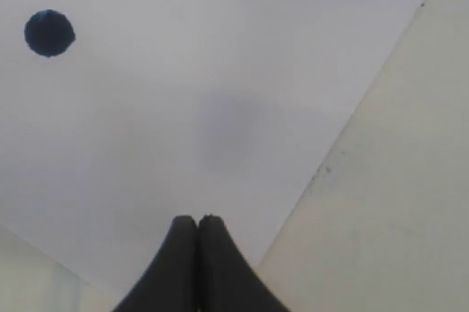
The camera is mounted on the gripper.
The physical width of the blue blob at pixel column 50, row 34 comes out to 0.6 in.
